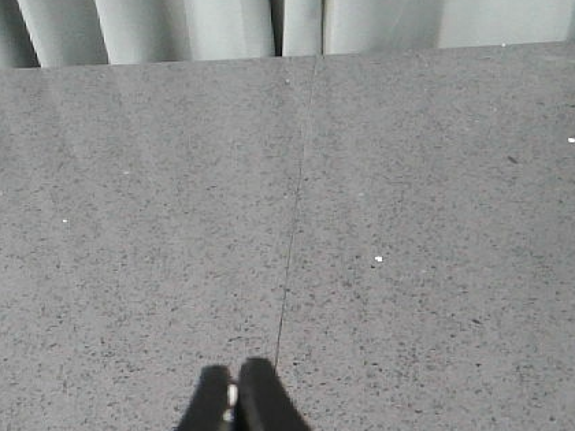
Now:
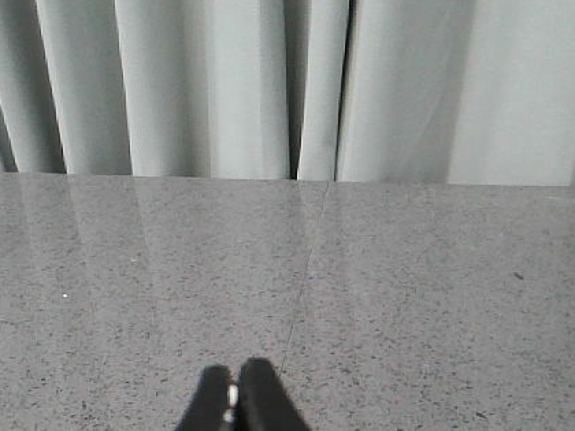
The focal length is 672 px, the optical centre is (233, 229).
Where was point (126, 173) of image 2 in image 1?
[103, 61]
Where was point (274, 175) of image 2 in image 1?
[258, 51]
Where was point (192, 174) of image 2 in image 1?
[172, 57]
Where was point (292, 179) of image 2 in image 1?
[277, 56]
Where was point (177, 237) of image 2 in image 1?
[166, 140]
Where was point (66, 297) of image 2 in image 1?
[66, 222]
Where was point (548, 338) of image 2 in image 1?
[541, 230]
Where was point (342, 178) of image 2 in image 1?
[330, 50]
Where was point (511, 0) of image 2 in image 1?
out of view
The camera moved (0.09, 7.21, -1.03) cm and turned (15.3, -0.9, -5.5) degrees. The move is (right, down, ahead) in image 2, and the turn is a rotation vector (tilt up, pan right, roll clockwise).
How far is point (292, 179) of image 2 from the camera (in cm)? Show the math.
In image 1: (277, 56)
Lens distortion: small
Corrected for the turn = (277, 56) rotated by (-15.3, 0.9, 5.5) degrees = (294, 244)
Parallax in y = 244 - 179 = 65 px
Pixels from centre = 244 - 229 = 15 px
Depth = (focal length * move down - pixels from centre * move ahead) / parallax = (672 * 7.21 - 15 * (-1.03)) / 65 = (4845.12 - (-15.45)) / 65 = 4860.57 / 65 = 74.8 cm
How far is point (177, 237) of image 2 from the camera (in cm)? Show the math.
In image 1: (166, 140)
Lens distortion: small
Corrected for the turn = (166, 140) rotated by (-15.3, 0.9, 5.5) degrees = (177, 315)
Parallax in y = 315 - 237 = 78 px
Pixels from centre = 315 - 229 = 86 px
Depth = (focal length * move down - pixels from centre * move ahead) / parallax = (672 * 7.21 - 86 * (-1.03)) / 78 = (4845.12 - (-88.58)) / 78 = 4933.7 / 78 = 63.3 cm
